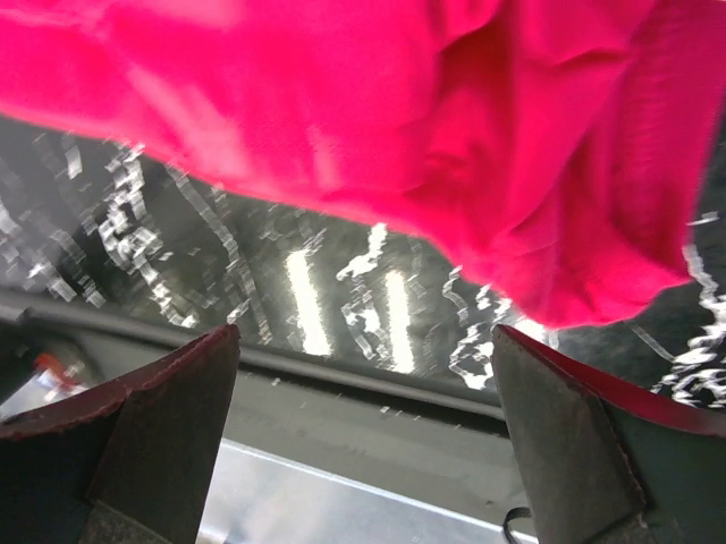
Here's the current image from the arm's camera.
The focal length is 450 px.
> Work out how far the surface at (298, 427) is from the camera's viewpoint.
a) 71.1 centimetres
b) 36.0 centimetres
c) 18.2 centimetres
b) 36.0 centimetres
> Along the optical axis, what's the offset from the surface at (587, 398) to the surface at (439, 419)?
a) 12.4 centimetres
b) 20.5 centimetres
b) 20.5 centimetres
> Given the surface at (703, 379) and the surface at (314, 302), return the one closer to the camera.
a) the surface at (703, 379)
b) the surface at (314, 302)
a) the surface at (703, 379)
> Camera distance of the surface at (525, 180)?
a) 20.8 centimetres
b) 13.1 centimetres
b) 13.1 centimetres
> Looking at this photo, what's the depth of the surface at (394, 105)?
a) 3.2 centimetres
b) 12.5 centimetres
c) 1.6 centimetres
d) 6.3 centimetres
b) 12.5 centimetres
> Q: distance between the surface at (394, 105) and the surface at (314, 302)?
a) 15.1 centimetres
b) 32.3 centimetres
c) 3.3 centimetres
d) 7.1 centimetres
a) 15.1 centimetres
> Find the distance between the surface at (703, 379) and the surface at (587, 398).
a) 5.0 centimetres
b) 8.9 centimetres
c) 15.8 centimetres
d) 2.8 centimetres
c) 15.8 centimetres
